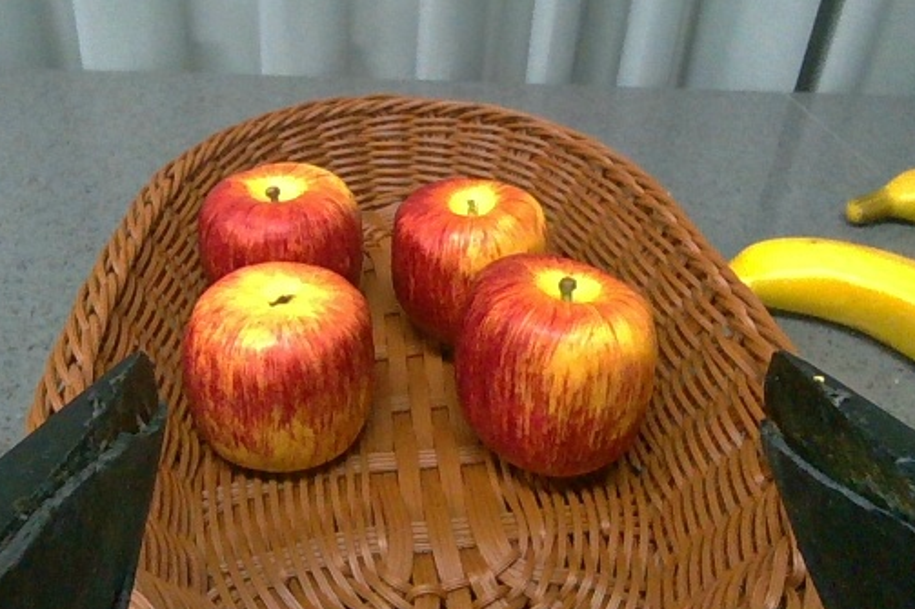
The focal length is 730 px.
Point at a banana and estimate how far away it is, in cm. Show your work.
Position in the image: (903, 300)
Edges: (848, 326), (881, 249)
Apparent size = √((881 - 848)² + (326 - 249)²) = 84 px
Physical size ≈ 4.1 cm
Depth = focal length × physical size / apparent size = 730 × 4.1 / 84 = 35.6 cm
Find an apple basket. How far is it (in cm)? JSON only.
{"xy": [413, 535], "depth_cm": 23.8}
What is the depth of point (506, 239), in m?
0.28
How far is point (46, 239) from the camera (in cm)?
41.1
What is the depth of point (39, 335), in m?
0.34
